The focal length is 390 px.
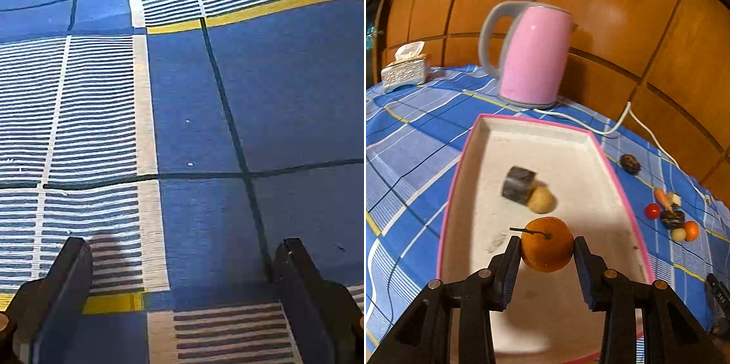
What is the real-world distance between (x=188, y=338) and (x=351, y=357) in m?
0.053

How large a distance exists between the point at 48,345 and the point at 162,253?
0.189ft

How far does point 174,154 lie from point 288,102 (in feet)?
0.203

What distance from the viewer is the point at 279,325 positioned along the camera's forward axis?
0.364 feet

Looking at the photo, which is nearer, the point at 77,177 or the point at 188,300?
the point at 188,300

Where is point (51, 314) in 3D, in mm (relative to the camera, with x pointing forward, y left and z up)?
(80, 29, -30)

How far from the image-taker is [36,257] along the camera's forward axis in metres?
0.125

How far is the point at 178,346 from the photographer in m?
0.108

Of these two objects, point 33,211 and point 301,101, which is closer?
point 33,211

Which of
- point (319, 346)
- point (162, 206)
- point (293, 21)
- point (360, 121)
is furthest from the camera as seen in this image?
point (293, 21)

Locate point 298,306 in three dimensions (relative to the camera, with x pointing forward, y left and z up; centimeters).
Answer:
(9.2, -2.9, -3.1)

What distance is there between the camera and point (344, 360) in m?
0.068

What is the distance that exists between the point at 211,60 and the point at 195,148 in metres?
0.063

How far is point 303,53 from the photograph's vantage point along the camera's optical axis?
0.192 m

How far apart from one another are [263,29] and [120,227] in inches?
5.44

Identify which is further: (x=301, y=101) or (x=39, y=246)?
(x=301, y=101)

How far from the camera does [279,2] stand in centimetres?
20.2

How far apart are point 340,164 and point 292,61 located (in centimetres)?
6.9

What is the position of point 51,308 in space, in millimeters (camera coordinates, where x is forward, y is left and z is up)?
(82, 29, -29)

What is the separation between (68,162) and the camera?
0.497 ft

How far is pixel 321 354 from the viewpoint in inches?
2.91

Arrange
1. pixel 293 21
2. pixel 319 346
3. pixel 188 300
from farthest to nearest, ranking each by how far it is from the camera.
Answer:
1. pixel 293 21
2. pixel 188 300
3. pixel 319 346

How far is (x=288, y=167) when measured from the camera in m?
0.151
